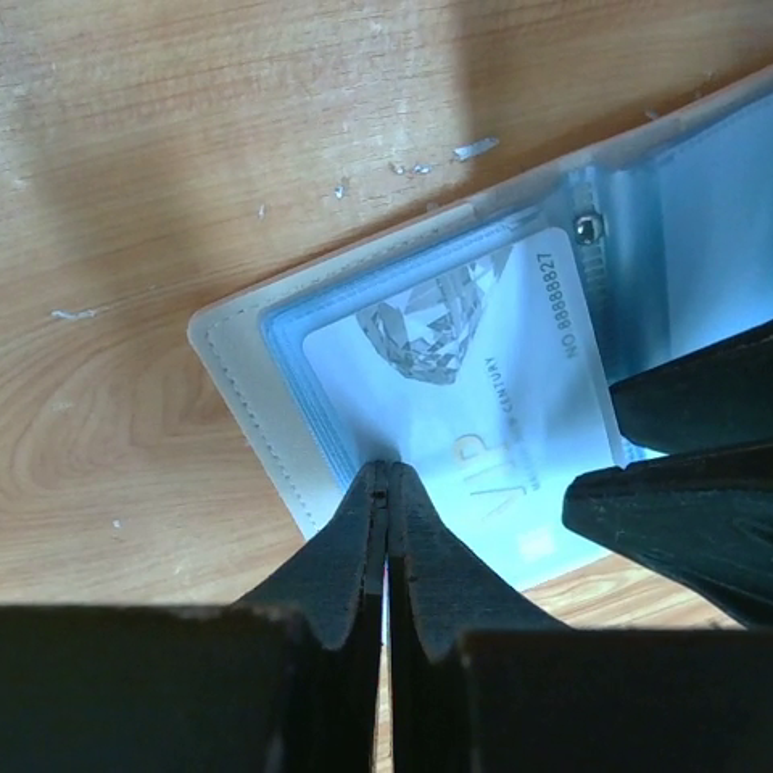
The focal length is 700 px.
**Along the direction of approach, how far does the card holder at pixel <429, 353> lie ahead of the tips? [centimeters]**
1.2

**Estimate how far the card holder at pixel <429, 353> sits to the left or right of the gripper tips. [centimeters] Positive means left.**
-0.9

